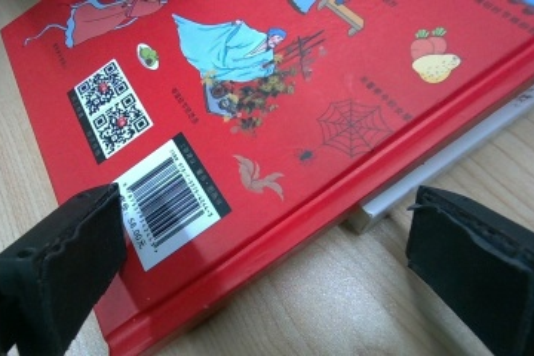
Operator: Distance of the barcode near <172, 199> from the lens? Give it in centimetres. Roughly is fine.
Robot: 9
